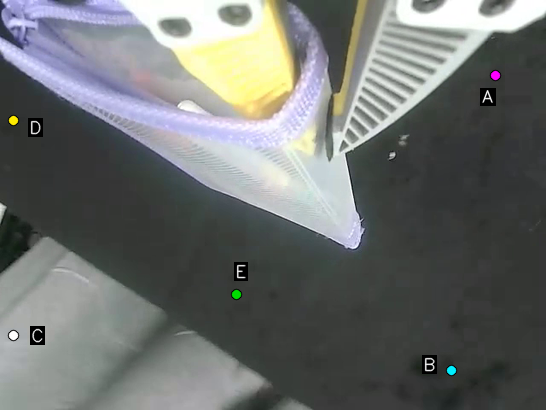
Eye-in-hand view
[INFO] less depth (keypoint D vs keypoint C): keypoint D
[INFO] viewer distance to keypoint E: 37 centimetres
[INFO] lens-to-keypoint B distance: 35 centimetres
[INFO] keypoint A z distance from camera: 28 centimetres
